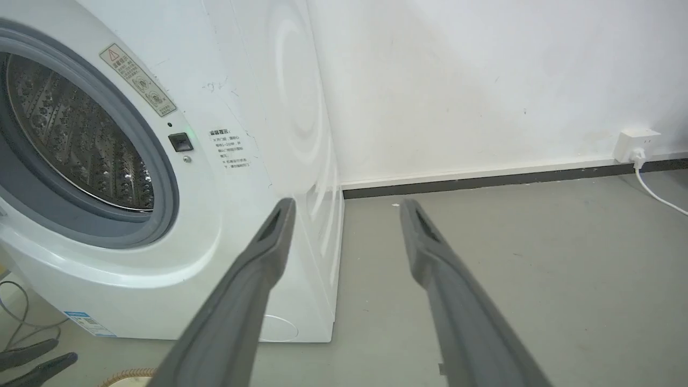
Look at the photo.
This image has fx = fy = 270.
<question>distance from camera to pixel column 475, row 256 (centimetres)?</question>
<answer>68.7 cm</answer>
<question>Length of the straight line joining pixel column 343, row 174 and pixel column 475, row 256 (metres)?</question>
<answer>0.468 m</answer>
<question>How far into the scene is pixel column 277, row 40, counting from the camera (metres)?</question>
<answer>0.384 m</answer>
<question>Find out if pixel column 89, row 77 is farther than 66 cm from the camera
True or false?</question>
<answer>false</answer>
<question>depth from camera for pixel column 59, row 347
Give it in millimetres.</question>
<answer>658 mm</answer>
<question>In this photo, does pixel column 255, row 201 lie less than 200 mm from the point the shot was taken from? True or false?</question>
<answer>false</answer>
